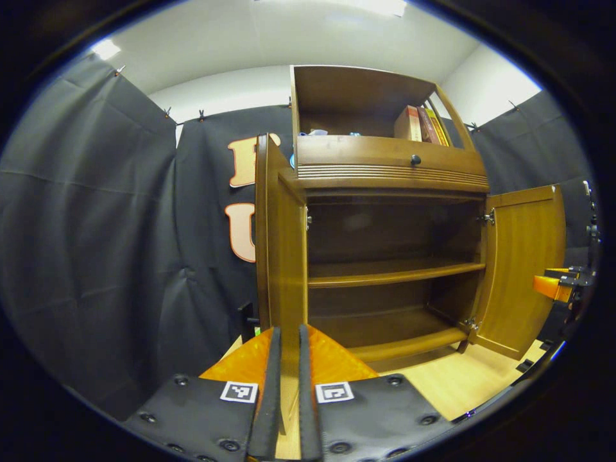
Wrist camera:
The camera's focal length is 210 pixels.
Input: For point (133, 162) and point (213, 189), which is farther from the camera? Return JSON.
Output: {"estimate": "point (213, 189)"}
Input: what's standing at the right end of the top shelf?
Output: a few books
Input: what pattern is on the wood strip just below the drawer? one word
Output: ridges
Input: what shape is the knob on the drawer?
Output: The drawer knob is round.
